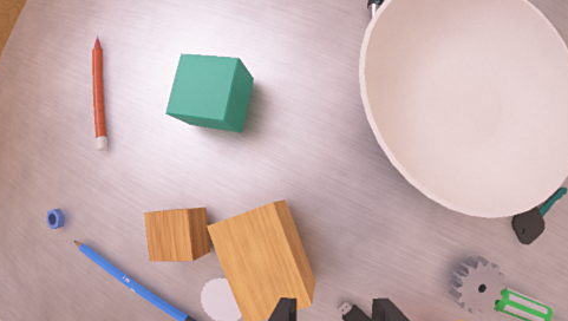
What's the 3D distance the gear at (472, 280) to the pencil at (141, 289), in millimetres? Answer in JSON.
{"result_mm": 236}
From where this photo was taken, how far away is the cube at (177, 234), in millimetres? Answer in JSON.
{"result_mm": 196}
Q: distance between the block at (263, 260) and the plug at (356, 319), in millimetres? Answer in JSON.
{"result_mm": 83}
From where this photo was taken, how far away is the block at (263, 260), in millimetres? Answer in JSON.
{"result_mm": 171}
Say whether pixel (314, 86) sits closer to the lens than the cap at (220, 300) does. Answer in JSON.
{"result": false}
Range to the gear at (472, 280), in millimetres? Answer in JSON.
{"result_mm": 180}
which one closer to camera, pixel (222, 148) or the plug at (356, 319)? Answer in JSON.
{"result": "plug at (356, 319)"}
